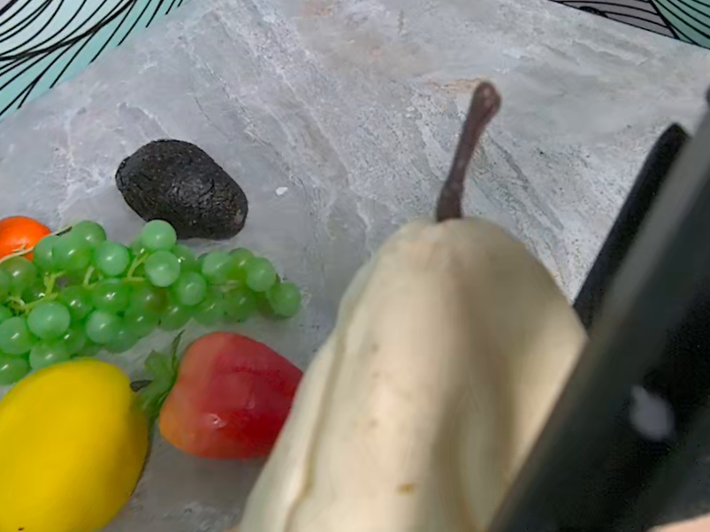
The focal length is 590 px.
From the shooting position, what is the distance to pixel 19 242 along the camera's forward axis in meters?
0.382

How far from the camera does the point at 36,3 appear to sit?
53.9 centimetres

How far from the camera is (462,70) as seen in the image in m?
0.491

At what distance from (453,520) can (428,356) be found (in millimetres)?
17

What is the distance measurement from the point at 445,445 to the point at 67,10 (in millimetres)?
601

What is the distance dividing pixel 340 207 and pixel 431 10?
0.803 ft

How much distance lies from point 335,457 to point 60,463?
24.7 centimetres

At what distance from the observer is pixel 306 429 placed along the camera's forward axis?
74 mm

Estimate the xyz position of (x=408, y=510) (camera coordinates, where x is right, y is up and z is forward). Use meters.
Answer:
(0.006, -0.025, 0.066)

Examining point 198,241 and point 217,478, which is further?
point 198,241

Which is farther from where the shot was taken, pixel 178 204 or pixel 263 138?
pixel 263 138

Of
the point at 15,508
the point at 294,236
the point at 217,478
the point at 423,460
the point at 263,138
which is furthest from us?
the point at 263,138

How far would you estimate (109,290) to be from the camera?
338 mm

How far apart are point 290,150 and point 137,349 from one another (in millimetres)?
173

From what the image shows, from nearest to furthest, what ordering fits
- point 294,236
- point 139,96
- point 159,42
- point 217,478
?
point 217,478
point 294,236
point 139,96
point 159,42

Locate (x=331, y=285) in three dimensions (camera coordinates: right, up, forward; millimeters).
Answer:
(-12, -12, 377)

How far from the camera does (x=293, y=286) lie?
1.194 ft

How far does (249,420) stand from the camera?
0.293 meters

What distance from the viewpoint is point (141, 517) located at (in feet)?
1.020

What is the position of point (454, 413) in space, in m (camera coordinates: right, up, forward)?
(0.012, -0.016, 0.070)

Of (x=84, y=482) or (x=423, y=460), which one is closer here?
(x=423, y=460)

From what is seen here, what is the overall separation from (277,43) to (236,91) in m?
0.069

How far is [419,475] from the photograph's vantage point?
67 mm
